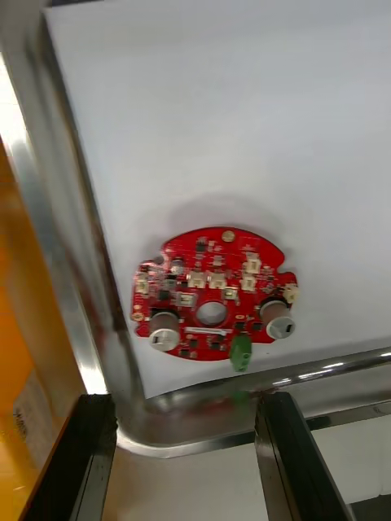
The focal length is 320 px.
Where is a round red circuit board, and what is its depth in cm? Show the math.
Position in the image: (213, 298)
Edge pixels: (135, 276), (289, 311)
Span in the image = sqrt((289 - 135)^2 + (311 - 276)^2) = 158 px
Actual span ≈ 8.6 cm
Depth = focal length * actual span / span in the image = 320 * 8.6 / 158 = 17.4 cm
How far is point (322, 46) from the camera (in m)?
0.151
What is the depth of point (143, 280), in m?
0.168
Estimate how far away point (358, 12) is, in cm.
14.8
